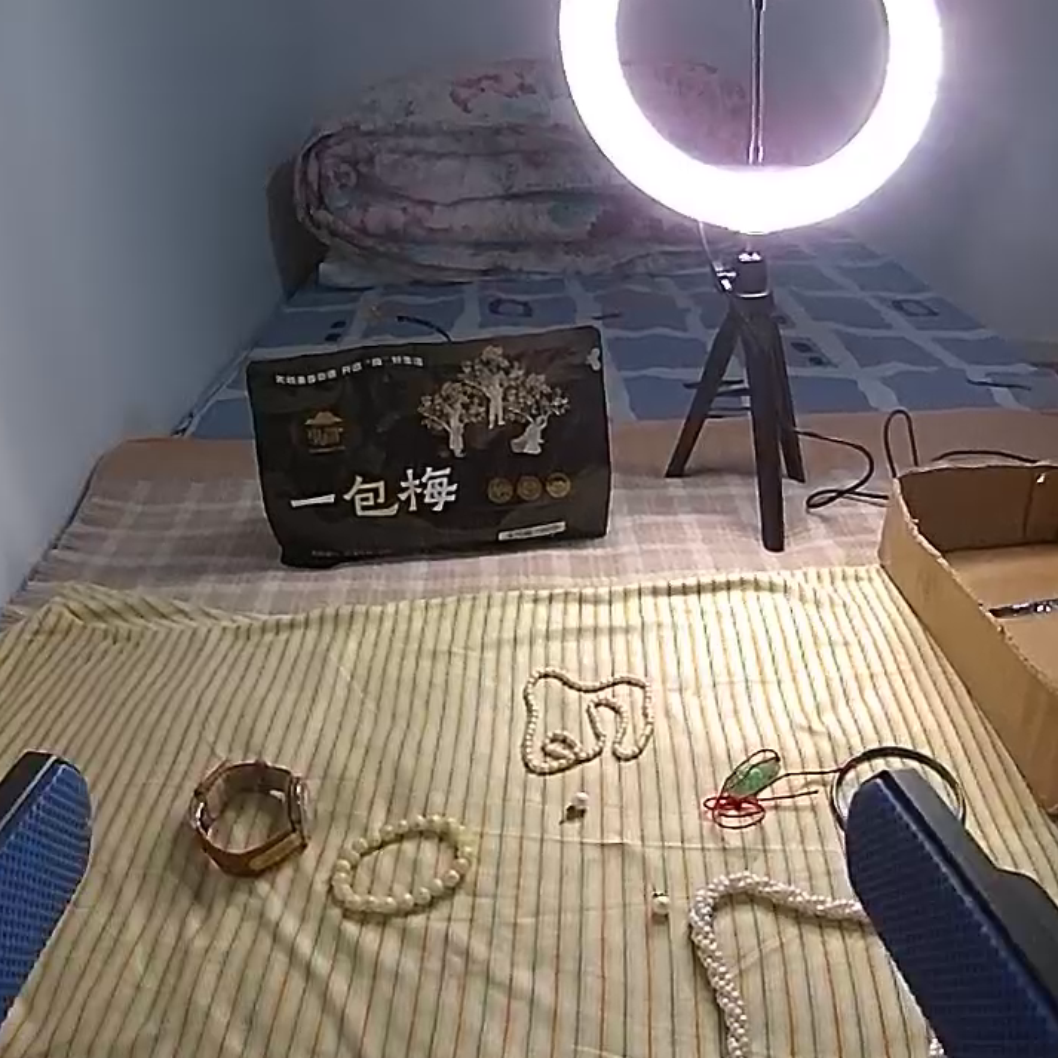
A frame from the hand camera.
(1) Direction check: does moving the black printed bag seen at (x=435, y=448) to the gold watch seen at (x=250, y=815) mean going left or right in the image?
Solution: left
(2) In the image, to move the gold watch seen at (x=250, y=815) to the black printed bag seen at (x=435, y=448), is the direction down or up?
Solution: up
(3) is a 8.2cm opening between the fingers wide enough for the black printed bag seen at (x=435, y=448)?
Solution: No
